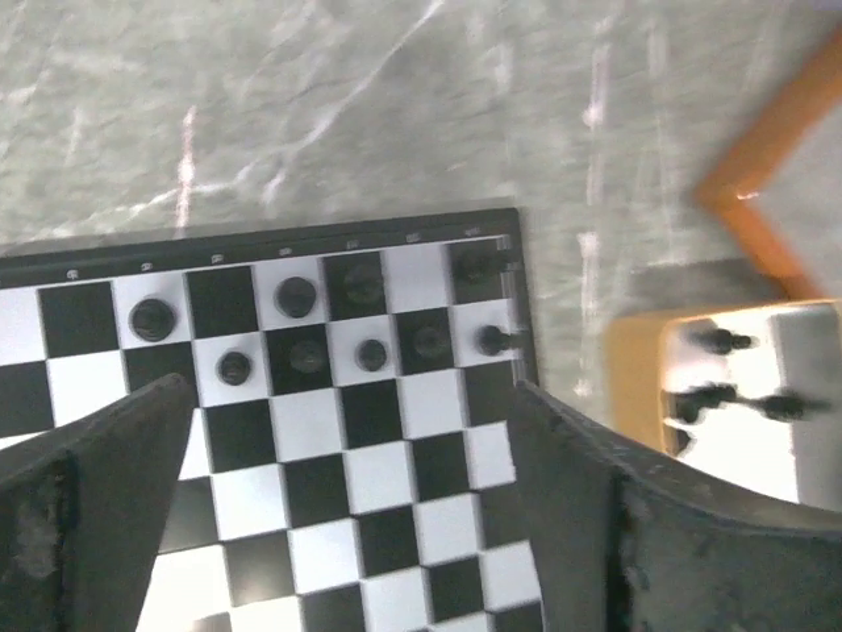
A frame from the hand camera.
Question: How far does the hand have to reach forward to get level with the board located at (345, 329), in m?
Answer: 0.091 m from the fingertips.

